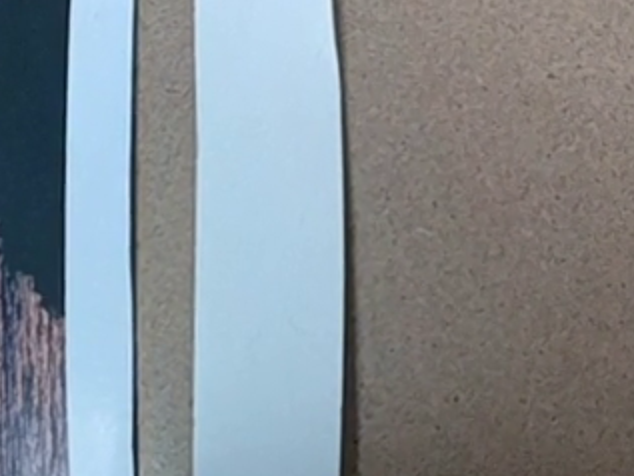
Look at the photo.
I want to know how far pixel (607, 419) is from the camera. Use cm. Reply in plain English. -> The depth is 8.6cm.
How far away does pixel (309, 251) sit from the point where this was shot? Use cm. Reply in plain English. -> It's about 10.3cm away.
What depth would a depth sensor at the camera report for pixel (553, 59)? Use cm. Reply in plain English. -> It's roughly 9.3cm from the lens.
